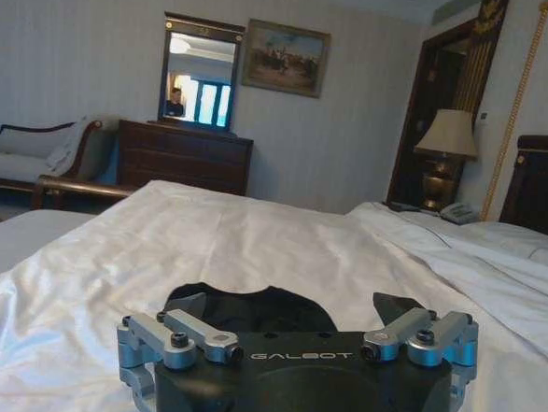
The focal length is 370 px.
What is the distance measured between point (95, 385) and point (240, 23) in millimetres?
3583

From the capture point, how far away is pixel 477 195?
2547mm

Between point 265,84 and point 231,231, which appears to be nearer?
point 231,231

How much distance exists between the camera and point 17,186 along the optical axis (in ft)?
9.387

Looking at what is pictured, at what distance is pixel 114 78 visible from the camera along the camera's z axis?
3440 millimetres

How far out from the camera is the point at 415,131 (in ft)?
12.057

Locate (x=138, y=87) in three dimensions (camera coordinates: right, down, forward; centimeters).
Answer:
(-127.6, -111.6, 348.0)

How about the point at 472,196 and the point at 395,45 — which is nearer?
the point at 472,196

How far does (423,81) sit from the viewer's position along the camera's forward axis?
3623 millimetres

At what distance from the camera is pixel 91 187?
1781 mm

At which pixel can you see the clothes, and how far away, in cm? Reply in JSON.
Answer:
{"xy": [250, 310], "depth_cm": 66.7}

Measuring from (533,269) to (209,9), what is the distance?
3.376 m

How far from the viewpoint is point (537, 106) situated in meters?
2.168

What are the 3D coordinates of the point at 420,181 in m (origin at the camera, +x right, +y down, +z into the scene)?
(1.422, -0.234, 3.595)

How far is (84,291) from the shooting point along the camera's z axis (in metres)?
0.656

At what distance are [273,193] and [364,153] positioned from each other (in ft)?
3.404

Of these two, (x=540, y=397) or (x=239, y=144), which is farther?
(x=239, y=144)

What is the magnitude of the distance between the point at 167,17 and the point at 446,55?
258.3 cm
